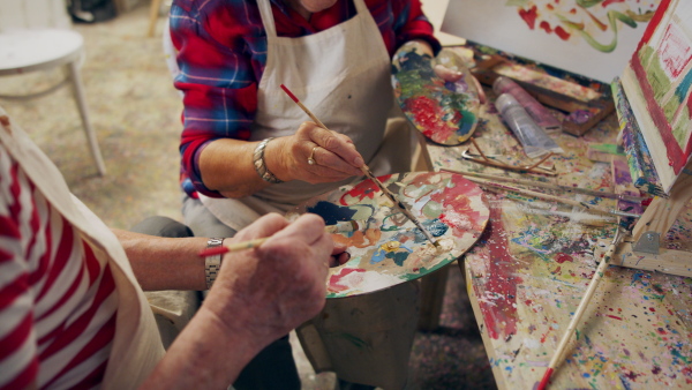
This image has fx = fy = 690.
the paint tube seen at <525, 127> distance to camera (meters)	1.071
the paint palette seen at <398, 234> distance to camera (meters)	0.901
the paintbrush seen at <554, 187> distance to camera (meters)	0.961
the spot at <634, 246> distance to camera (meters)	0.840
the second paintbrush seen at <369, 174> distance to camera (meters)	0.920
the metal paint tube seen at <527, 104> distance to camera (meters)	1.127
